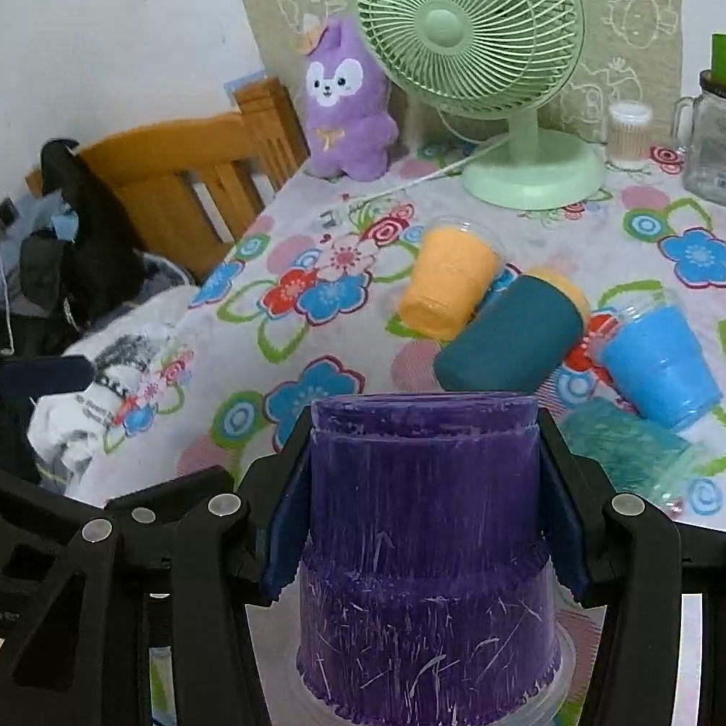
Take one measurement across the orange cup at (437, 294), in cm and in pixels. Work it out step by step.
Real size ≈ 9.3 cm
Edge pixels: (415, 334), (473, 233)
Size in the image = √((473 - 415)² + (334 - 233)²) = 116 px
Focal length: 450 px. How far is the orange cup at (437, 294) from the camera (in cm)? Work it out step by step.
Distance = focal length × real size / size in the image = 450 × 9.3 / 116 = 36.1 cm
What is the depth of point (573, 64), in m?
0.320
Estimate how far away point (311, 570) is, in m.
0.083
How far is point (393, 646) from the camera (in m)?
0.069
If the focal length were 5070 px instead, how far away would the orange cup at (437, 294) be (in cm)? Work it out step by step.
Distance = focal length × real size / size in the image = 5070 × 9.3 / 116 = 406.5 cm
